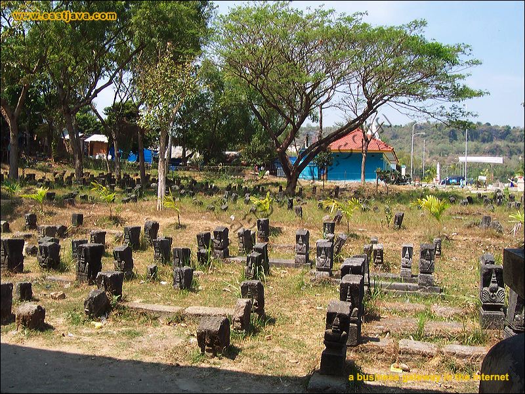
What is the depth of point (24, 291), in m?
7.680
